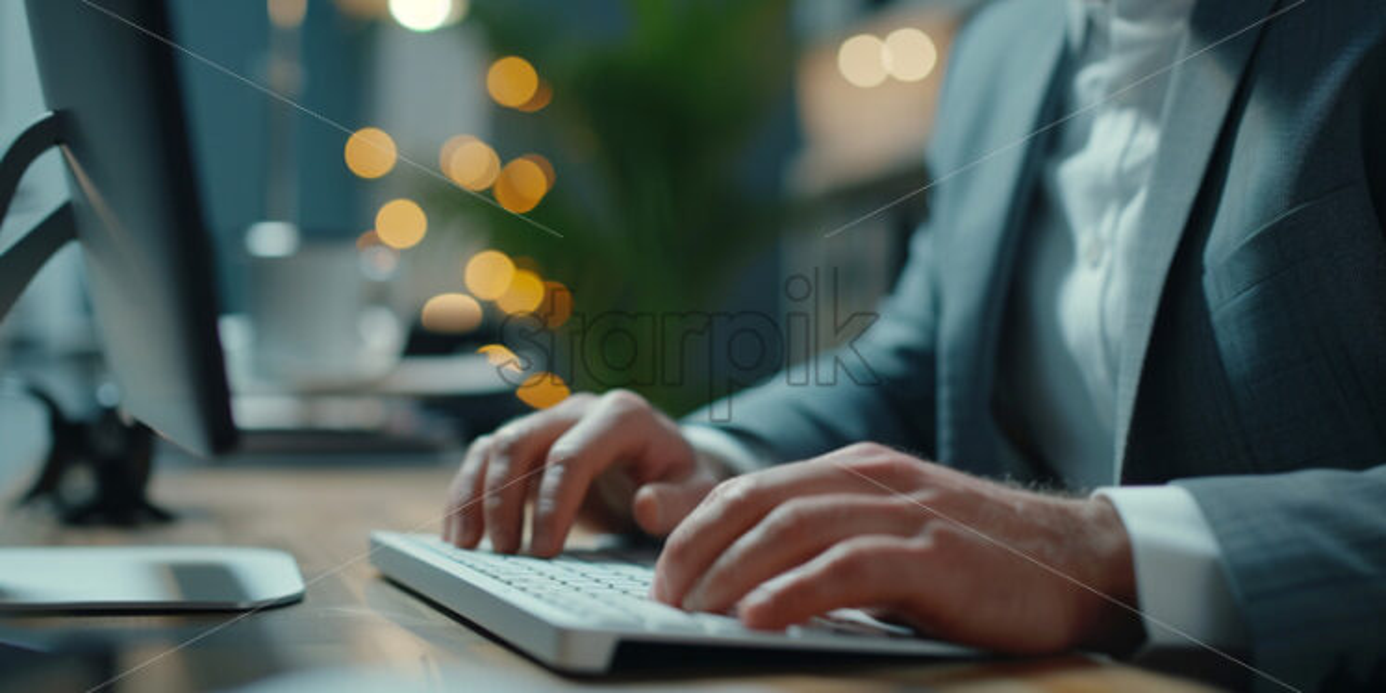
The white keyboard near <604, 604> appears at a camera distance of 59.3 cm.
